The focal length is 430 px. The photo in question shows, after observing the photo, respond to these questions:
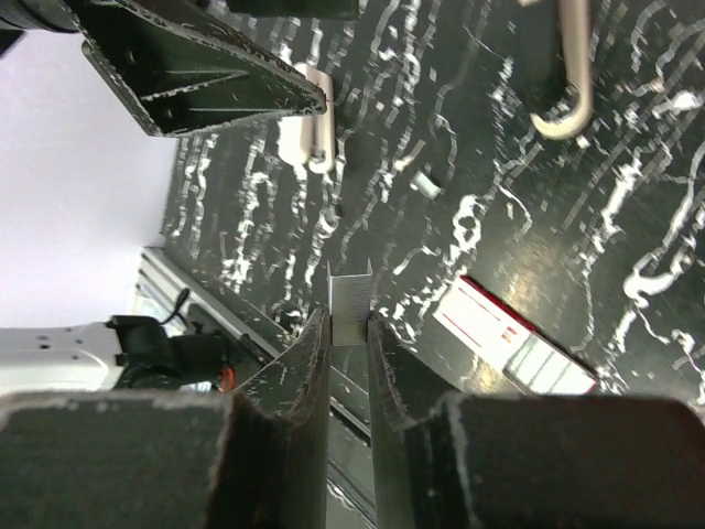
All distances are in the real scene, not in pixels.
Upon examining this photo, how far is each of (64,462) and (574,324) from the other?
0.31 meters

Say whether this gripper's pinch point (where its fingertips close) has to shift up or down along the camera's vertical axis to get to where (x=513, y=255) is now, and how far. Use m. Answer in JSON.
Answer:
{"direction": "up", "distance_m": 0.030}

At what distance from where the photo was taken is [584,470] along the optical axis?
0.03 m

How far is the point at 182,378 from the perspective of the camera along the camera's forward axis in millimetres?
500

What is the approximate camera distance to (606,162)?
277mm

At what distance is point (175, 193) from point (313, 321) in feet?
2.09

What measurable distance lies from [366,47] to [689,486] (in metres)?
0.45

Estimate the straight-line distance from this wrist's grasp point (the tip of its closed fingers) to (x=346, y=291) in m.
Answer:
0.01

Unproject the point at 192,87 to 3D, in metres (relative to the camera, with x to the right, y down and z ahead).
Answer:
(-0.072, -0.079, 0.187)

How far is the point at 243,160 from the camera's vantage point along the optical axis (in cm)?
55.8

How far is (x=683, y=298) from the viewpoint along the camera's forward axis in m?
0.25

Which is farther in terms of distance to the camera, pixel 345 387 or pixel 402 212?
pixel 345 387

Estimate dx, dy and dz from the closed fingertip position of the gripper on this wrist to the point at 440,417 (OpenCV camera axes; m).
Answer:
(0.010, -0.006, -0.109)

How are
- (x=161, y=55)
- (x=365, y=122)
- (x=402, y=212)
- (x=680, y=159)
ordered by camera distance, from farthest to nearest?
(x=365, y=122) → (x=402, y=212) → (x=680, y=159) → (x=161, y=55)

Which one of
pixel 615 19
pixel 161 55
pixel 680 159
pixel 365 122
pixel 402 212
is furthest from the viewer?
pixel 365 122

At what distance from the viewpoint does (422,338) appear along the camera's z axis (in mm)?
369

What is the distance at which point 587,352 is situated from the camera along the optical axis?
0.924 feet

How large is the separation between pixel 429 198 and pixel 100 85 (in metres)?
0.55

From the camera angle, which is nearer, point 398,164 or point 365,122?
point 398,164

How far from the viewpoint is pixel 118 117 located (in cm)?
66.0

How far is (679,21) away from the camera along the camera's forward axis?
0.831 ft

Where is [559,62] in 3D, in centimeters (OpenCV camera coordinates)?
(11.7, -11.9, 24.6)

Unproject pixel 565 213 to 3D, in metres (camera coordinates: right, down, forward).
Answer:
(0.143, -0.038, 0.293)

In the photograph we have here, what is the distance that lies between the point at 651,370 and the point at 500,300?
0.10m

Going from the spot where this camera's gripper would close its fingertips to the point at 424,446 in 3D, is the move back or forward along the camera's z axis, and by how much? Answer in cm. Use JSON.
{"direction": "back", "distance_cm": 10.3}

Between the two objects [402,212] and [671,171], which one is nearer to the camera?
[671,171]

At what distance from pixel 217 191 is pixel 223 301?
0.506 ft
